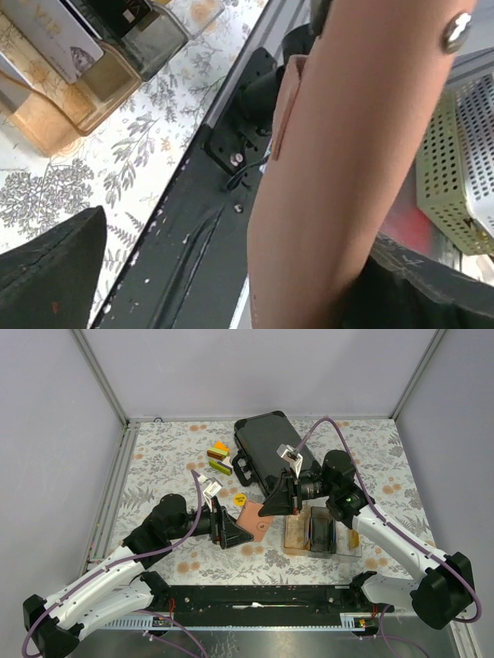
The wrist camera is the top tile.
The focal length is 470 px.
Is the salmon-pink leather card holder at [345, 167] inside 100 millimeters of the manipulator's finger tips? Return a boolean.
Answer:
True
